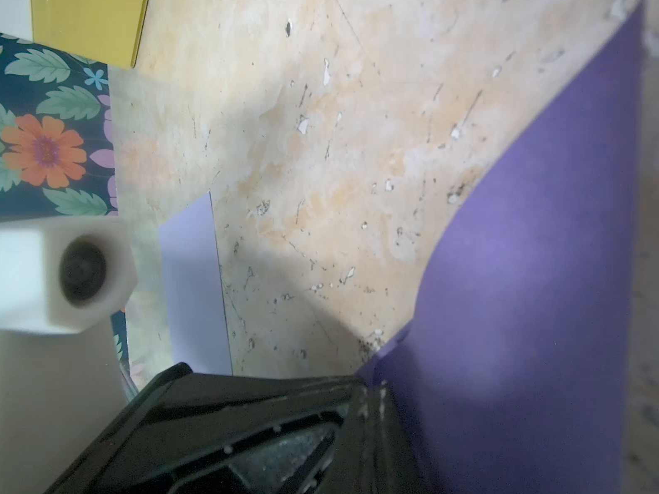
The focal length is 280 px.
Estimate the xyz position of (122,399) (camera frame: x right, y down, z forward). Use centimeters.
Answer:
(-8.3, 5.7, 12.7)

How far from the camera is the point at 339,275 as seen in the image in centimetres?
12.5

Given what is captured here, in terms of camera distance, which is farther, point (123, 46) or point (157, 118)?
point (123, 46)

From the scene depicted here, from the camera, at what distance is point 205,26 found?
0.693 ft

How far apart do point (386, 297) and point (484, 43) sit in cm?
8.2

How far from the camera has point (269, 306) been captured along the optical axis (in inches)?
6.73

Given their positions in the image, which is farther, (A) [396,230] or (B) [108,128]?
(B) [108,128]

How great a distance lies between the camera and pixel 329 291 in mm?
130

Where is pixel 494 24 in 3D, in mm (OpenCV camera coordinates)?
(46, -58, 72)

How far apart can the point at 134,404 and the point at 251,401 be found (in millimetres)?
52

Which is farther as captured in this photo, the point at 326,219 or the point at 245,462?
the point at 326,219

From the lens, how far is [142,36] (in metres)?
0.328

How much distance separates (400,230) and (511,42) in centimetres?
5.9

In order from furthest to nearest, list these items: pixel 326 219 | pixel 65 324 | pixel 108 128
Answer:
pixel 108 128
pixel 326 219
pixel 65 324

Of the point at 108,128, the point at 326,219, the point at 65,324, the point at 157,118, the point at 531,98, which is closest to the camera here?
the point at 531,98

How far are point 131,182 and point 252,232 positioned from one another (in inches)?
13.17

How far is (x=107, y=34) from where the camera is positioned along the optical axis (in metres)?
0.317

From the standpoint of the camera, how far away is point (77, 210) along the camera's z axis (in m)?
0.545

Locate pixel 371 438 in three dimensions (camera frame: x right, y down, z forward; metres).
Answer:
(0.011, 0.046, 0.072)

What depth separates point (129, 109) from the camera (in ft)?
1.293

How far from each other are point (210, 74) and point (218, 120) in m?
0.033

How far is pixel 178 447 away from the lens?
94 mm

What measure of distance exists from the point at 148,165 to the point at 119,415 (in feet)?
0.973
